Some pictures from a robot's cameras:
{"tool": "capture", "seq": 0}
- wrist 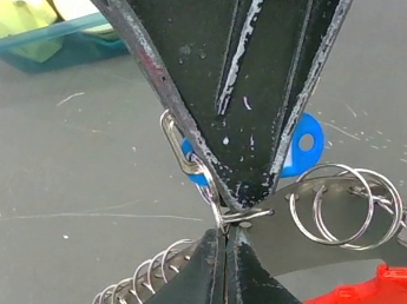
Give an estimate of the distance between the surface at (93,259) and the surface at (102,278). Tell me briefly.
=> approx 0.023 meters
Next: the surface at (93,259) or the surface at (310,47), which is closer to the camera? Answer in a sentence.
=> The surface at (310,47) is the nearer one.
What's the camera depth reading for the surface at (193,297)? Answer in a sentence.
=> It's 0.088 meters away.
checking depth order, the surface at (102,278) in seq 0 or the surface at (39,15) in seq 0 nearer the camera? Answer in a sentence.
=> Pretty sure it's the surface at (102,278) in seq 0.
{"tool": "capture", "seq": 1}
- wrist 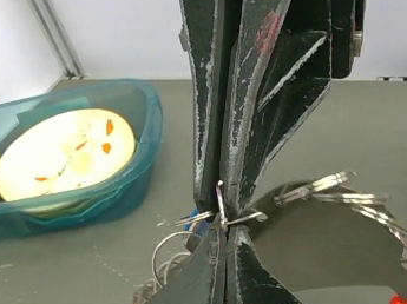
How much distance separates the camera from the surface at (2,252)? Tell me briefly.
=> 0.616 meters or so.
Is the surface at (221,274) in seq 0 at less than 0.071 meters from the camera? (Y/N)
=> N
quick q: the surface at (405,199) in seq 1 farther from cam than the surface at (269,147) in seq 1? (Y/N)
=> Y
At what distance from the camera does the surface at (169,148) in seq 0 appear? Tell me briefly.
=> 0.467 meters, roughly.
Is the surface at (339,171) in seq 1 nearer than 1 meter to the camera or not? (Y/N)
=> Y
